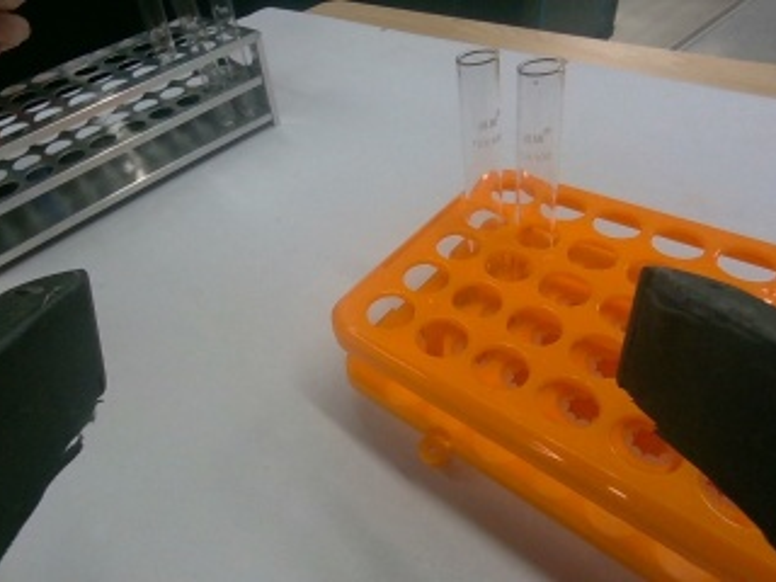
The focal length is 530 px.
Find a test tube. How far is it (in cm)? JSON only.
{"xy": [541, 71], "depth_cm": 17.3}
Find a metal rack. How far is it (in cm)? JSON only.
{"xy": [71, 153], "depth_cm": 35.0}
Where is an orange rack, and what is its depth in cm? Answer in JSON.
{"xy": [481, 321], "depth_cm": 18.6}
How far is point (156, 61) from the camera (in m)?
0.365
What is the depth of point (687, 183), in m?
0.298
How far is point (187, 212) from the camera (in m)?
0.355
